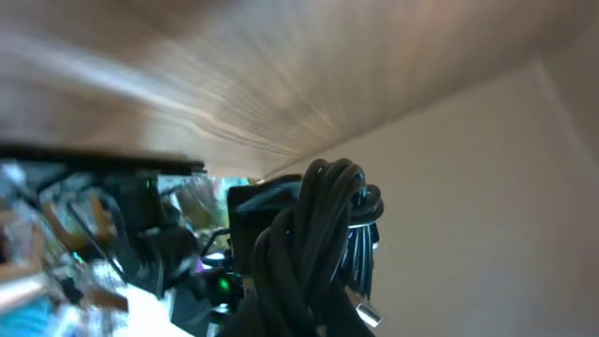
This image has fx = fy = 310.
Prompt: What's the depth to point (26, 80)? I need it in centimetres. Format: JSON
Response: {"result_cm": 20.0}

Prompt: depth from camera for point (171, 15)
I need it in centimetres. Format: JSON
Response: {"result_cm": 19.2}

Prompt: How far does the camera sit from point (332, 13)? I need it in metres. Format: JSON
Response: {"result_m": 0.254}

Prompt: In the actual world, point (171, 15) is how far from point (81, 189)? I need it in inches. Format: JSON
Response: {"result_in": 10.0}

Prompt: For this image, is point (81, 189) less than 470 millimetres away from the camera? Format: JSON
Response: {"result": true}

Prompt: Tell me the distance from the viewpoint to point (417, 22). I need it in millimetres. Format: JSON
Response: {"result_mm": 324}

